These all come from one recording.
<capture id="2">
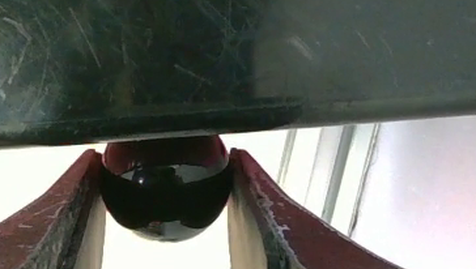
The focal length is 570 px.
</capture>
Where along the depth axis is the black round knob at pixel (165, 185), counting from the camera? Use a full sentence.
Relative to the camera, the black round knob at pixel (165, 185) sits at a depth of 12.4 cm.

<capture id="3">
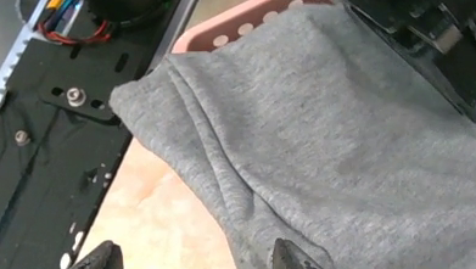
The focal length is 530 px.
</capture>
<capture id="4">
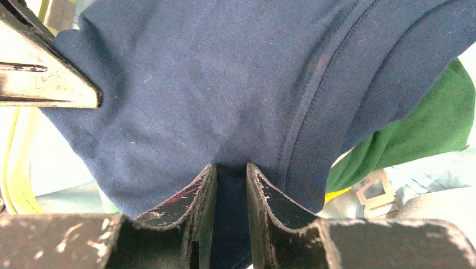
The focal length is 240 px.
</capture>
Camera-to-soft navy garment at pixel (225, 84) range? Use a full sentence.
The depth of the soft navy garment at pixel (225, 84) is 14.7 cm.

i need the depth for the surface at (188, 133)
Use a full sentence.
Seen from the camera, the surface at (188, 133) lies at a depth of 15.0 cm.

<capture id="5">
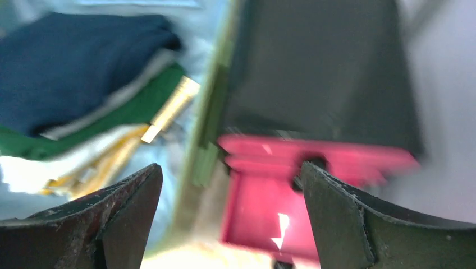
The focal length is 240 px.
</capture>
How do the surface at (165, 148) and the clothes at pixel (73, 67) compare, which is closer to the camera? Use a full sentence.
Of the two, the surface at (165, 148) and the clothes at pixel (73, 67), the one nearest the camera is the clothes at pixel (73, 67).

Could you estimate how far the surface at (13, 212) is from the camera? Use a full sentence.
Relative to the camera, the surface at (13, 212) sits at a depth of 36.2 cm.

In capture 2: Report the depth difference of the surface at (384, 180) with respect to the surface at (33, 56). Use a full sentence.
The depth of the surface at (384, 180) exceeds that of the surface at (33, 56) by 23.5 cm.

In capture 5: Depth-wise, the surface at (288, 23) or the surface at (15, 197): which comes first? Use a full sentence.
Of the two, the surface at (288, 23) and the surface at (15, 197), the one nearest the camera is the surface at (288, 23).

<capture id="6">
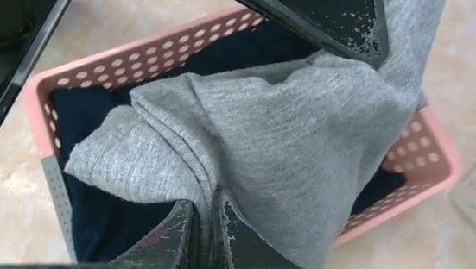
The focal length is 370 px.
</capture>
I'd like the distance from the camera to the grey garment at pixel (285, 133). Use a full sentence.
The grey garment at pixel (285, 133) lies at roughly 14.3 cm from the camera.

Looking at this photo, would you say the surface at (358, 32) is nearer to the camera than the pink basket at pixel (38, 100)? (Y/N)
Y.

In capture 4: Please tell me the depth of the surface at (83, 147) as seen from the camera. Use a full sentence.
Seen from the camera, the surface at (83, 147) lies at a depth of 16.9 cm.

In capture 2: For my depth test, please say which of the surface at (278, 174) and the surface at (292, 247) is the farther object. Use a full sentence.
Of the pair the surface at (278, 174) and the surface at (292, 247), the one farther out is the surface at (278, 174).

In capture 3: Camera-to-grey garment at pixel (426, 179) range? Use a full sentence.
The range from the camera to the grey garment at pixel (426, 179) is 23.9 cm.

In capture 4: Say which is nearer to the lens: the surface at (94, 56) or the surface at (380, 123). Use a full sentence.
In the depth comparison of the surface at (94, 56) and the surface at (380, 123), the closer one is the surface at (380, 123).

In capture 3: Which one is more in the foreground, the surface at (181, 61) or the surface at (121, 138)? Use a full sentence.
The surface at (181, 61) and the surface at (121, 138) differ in depth, and the closer of them is the surface at (181, 61).

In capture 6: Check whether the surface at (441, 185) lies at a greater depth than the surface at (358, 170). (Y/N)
Y.

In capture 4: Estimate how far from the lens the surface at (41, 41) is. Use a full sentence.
The distance from the camera to the surface at (41, 41) is 15.0 cm.

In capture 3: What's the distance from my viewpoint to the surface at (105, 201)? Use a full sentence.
The camera is separated from the surface at (105, 201) by 34.9 cm.

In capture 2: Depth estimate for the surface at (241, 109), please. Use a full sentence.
The camera is separated from the surface at (241, 109) by 10.2 cm.

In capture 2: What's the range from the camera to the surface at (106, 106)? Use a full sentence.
The distance from the camera to the surface at (106, 106) is 9.7 cm.

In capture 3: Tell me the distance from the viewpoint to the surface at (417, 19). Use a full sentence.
From where the picture was taken, the surface at (417, 19) is about 20.3 cm away.

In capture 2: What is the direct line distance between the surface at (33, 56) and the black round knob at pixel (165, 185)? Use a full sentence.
The surface at (33, 56) and the black round knob at pixel (165, 185) are 4.4 cm apart.

